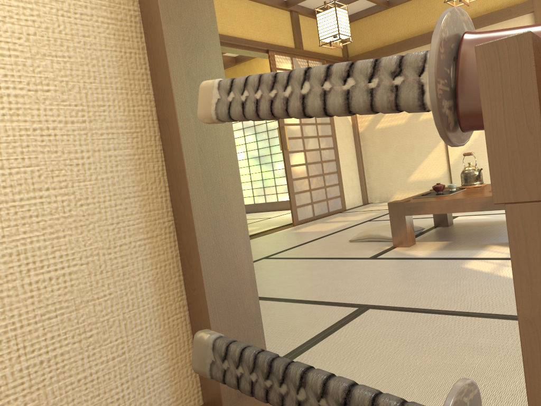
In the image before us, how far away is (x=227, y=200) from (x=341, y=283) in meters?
1.69

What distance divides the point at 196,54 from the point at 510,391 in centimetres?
125

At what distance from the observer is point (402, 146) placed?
722 centimetres

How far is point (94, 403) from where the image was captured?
998mm

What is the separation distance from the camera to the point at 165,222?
1.17m

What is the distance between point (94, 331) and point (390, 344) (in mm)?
1147

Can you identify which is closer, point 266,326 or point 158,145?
point 158,145

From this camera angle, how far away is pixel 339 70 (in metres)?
0.34

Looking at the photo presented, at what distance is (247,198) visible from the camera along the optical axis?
9418 mm

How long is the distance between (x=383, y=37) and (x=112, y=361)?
23.1 feet

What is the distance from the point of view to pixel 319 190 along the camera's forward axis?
259 inches

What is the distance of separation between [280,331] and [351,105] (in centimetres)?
187

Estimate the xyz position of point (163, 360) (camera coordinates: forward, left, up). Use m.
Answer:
(1.14, 0.26, -0.38)

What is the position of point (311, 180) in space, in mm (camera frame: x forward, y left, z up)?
(6447, -571, 309)

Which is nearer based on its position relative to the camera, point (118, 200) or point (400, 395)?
point (118, 200)

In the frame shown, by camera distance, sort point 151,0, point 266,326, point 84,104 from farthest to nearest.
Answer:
point 266,326 → point 151,0 → point 84,104

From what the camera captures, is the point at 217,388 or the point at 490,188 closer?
the point at 217,388

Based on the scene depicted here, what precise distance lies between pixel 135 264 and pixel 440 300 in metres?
1.58

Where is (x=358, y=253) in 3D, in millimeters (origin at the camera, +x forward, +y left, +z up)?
(3592, -678, -387)

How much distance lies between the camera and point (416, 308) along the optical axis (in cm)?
212

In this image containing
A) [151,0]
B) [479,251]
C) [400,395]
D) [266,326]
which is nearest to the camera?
[151,0]

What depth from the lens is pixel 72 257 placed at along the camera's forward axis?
99cm

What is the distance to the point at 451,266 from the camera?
277 centimetres
